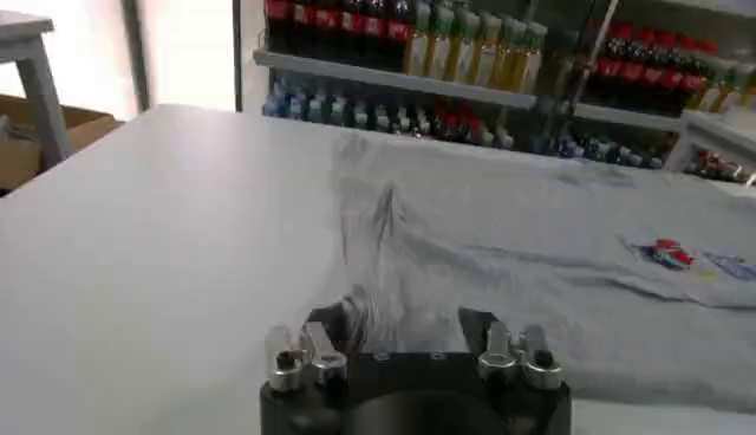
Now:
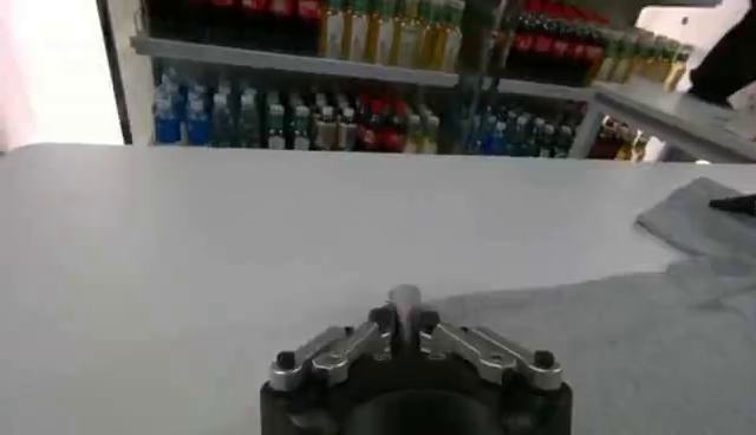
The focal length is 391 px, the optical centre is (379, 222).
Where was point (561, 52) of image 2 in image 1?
[654, 80]
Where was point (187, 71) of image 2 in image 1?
[294, 82]
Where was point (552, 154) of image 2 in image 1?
hidden
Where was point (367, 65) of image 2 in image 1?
[448, 83]
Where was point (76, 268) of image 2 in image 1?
[171, 165]
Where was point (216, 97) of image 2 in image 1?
[312, 102]
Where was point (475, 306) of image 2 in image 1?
[424, 230]
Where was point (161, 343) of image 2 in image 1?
[205, 205]
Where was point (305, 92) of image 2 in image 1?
[389, 105]
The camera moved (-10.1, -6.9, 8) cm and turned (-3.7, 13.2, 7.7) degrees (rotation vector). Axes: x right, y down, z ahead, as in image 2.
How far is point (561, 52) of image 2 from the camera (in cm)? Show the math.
Match in image 1: (654, 80)
Lens distortion: small
With the camera's turn undone = (654, 80) rotated by (3.7, -13.2, -7.7) degrees = (522, 42)
Shift in x = 522 - 561 = -39 px
Pixels from centre = 522 - 379 = 143 px
Depth = (focal length · move right - pixels from centre · move ahead) / shift = (391 · (-10.1) - 143 · 8) / (-39) = (-3949.1 - 1144) / (-39) = -5093.1 / (-39) = 130.6 cm
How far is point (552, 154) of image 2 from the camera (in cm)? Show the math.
Match in image 1: hidden, so can't triangulate
Estimated depth ≈ 148.9 cm
